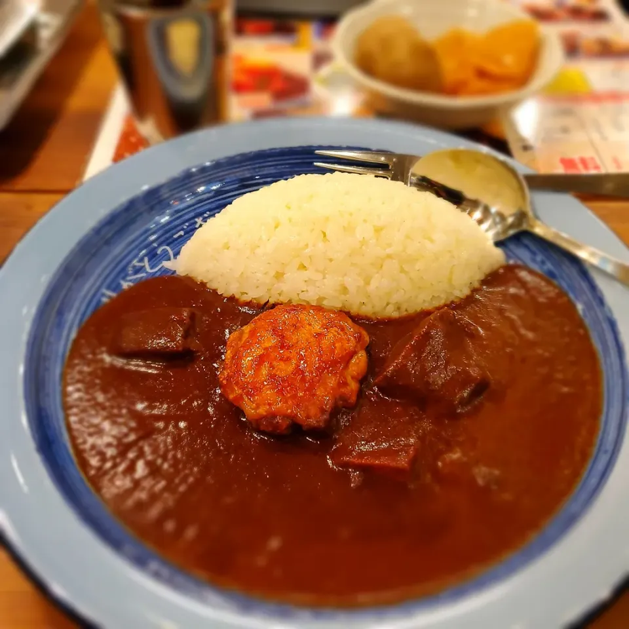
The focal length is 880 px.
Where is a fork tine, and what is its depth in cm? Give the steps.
Pixel: (360, 155)
Edges: (314, 152), (392, 158)
Size in the image = sqrt((392 - 314)^2 + (158 - 152)^2) = 78 px
Actual size: about 3.5 cm
Distance = focal length * actual size / size in the image = 880 * 3.5 / 78 = 39.5 cm
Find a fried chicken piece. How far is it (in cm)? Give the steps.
Pixel: (293, 367)
Edges: (223, 392), (368, 341)
Size in the image = sqrt((368 - 223)^2 + (392 - 341)^2) = 154 px
Actual size: about 5.8 cm
Distance = focal length * actual size / size in the image = 880 * 5.8 / 154 = 33.1 cm
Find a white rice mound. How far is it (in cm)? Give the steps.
Pixel: (342, 246)
Edges: (187, 244), (502, 254)
Size in the image = sqrt((502 - 187)^2 + (254 - 244)^2) = 315 px
Actual size: about 13.7 cm
Distance = focal length * actual size / size in the image = 880 * 13.7 / 315 = 38.3 cm
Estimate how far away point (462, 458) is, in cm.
31.8
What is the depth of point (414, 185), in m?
0.40
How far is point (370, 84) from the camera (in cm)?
46.7
